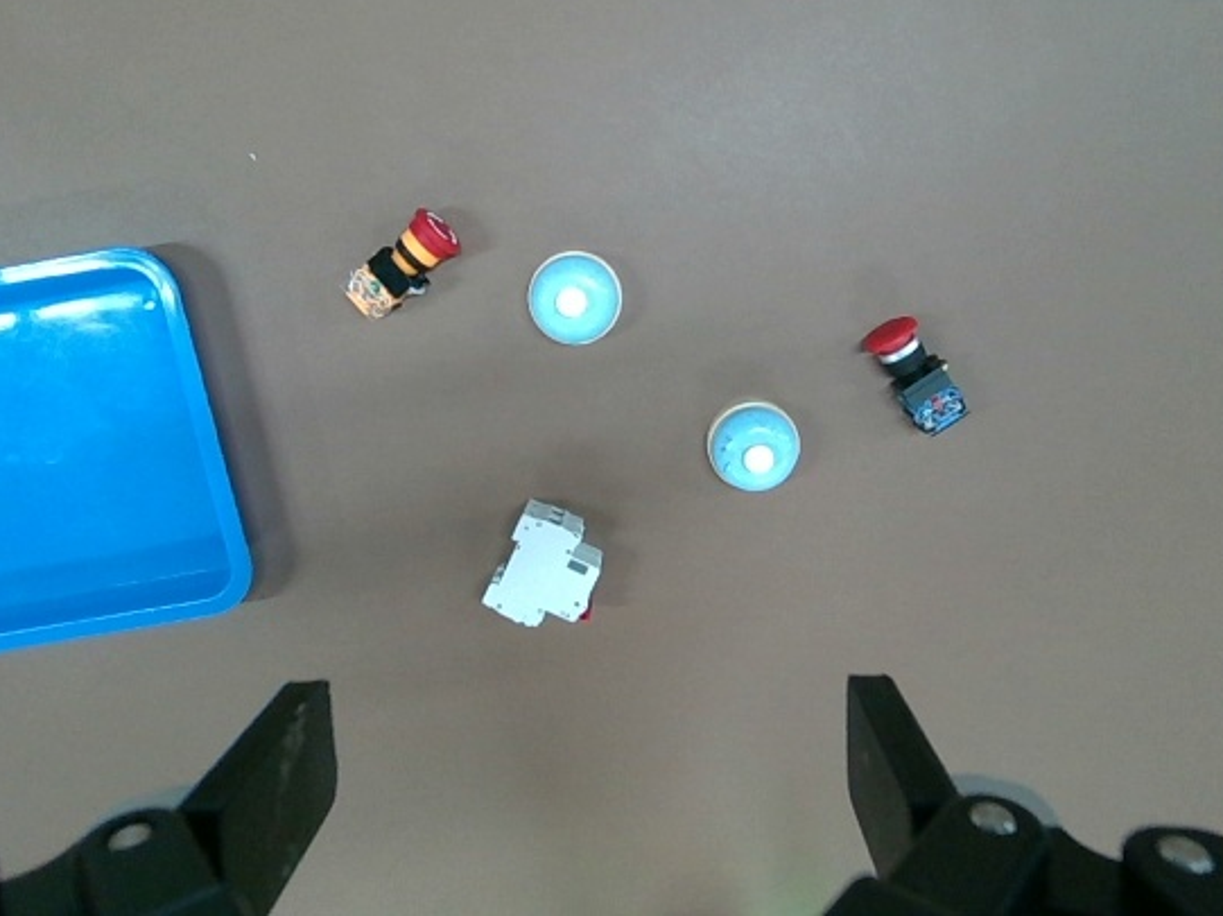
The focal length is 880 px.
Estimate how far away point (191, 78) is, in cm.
58.2
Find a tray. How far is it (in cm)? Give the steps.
Position in the image: (77, 498)
Edge pixels: (27, 265), (88, 633)
Apparent size = √((88 − 27)² + (633 − 265)²) = 373 px
Actual size ≈ 25.9 cm
Distance = focal length × actual size / apparent size = 880 × 25.9 / 373 = 61.1 cm
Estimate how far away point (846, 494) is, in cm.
62.8
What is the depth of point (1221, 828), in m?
0.67
